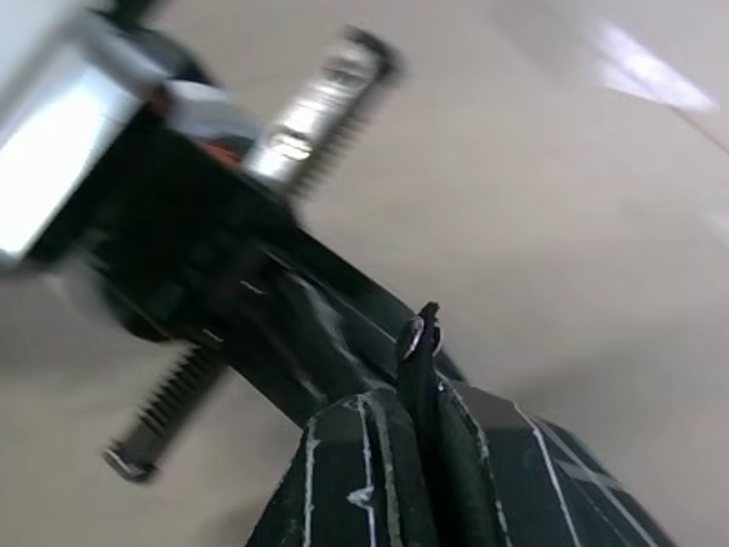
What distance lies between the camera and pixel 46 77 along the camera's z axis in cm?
10.9

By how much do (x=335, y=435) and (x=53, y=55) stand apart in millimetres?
75

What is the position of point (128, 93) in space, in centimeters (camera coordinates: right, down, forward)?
(-3.7, -2.8, 11.2)

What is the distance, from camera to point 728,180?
11.53 inches

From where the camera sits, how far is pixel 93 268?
128 millimetres

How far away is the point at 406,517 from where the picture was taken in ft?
0.207

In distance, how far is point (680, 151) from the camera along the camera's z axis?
0.306m

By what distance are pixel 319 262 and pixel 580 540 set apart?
9.0cm

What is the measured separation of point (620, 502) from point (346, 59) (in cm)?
9.6

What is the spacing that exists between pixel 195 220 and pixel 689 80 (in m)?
0.288

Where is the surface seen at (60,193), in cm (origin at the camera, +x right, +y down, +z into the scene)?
(-4.7, -1.2, 11.0)

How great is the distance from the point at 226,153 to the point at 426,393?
0.069 meters

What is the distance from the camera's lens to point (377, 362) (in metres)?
0.140

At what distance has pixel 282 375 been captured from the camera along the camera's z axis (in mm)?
143

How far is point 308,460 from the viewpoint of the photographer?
6.9 centimetres

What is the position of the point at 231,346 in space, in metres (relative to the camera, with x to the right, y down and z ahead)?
(-0.027, 0.015, 0.145)

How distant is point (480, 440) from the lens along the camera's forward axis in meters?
0.070

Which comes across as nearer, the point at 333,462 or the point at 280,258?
the point at 333,462
